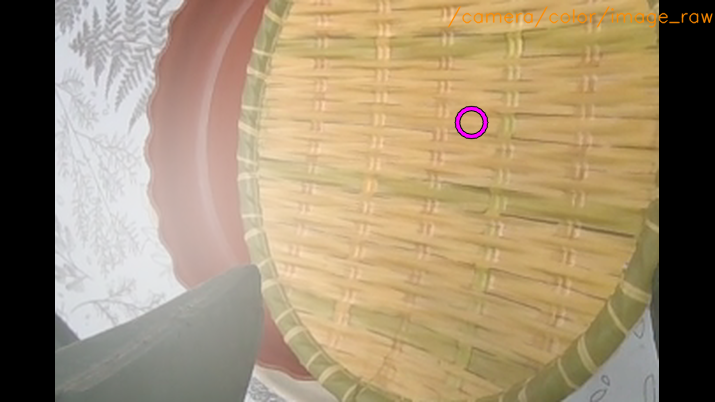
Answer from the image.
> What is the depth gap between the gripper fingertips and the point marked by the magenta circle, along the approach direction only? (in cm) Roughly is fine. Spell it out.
Seven centimetres.
